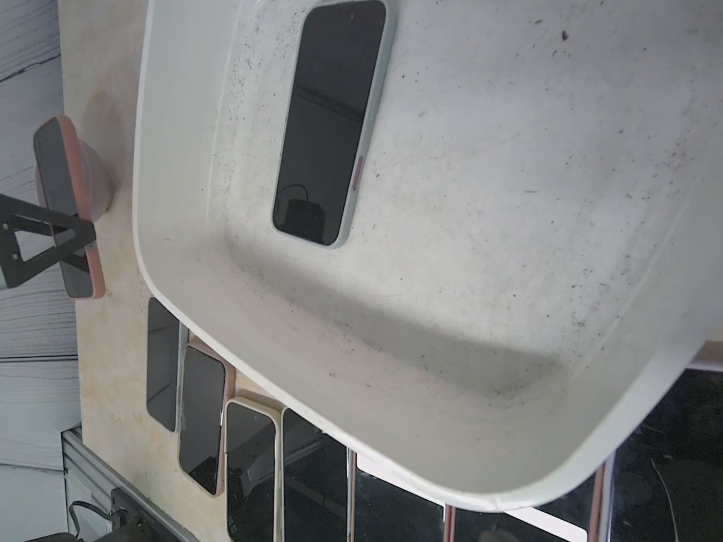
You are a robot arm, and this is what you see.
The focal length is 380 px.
How far should the end effector advance along its axis to be level with the phone at [345, 40]?
9.7 in in the pointing direction.
Should the end effector go left or right so it's aligned with the phone at [345, 40]?
Right, as far as I can tell.
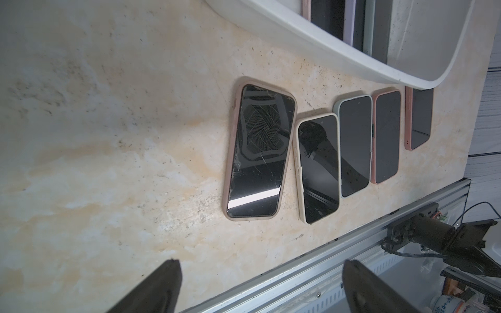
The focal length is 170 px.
How far should the end effector advance along its axis to be level with the pink-cased phone at [244, 80]?
6.0 in in the pointing direction.
Should the end effector go left or right so it's aligned with the pink-cased phone at [244, 80]?
Left, as far as I can tell.
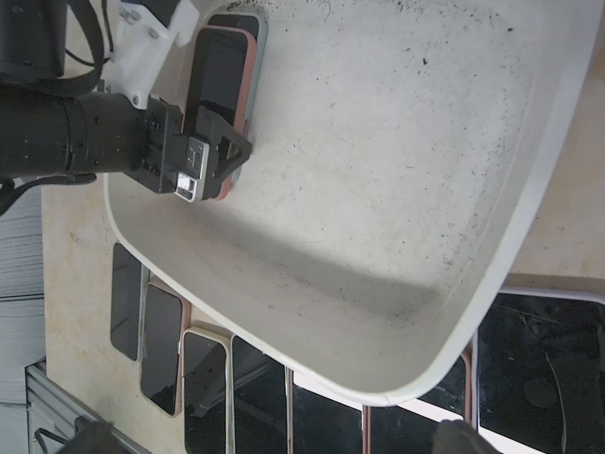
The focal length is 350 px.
How far should the end effector advance along its axis to be level with the white storage box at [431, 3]?
8.7 in in the pointing direction.
Should the end effector go left or right so it's aligned with the phone at [206, 347]?
Left, as far as I can tell.
